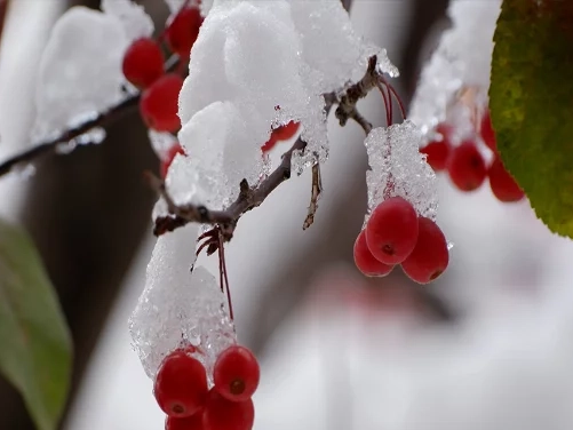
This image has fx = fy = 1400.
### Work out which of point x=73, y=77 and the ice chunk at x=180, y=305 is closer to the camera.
The ice chunk at x=180, y=305, it seems.

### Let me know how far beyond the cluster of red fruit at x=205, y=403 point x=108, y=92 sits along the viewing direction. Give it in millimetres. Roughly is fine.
It's 100 mm farther away.

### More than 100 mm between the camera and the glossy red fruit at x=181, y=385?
Yes

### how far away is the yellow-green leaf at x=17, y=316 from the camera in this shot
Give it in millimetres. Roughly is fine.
Roughly 299 mm from the viewpoint.

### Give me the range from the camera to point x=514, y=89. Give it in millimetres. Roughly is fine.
Looks like 211 mm.

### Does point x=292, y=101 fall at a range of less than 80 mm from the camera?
No

